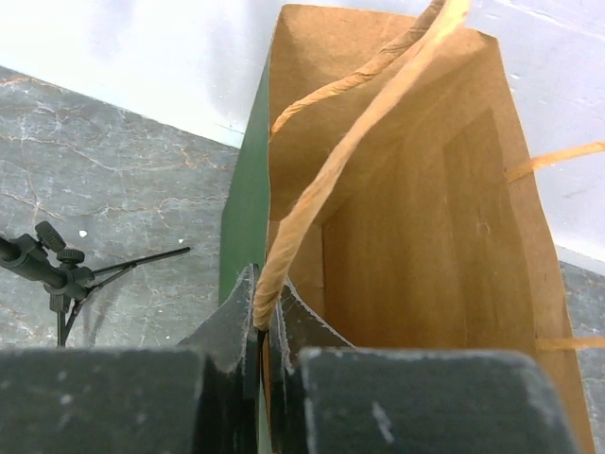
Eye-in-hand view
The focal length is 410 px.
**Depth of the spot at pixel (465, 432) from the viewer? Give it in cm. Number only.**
3.1

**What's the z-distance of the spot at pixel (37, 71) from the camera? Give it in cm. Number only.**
44.3

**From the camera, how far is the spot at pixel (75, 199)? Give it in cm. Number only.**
40.6

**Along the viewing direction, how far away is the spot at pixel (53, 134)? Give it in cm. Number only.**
42.4

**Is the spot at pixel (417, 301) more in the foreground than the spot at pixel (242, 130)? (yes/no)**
yes

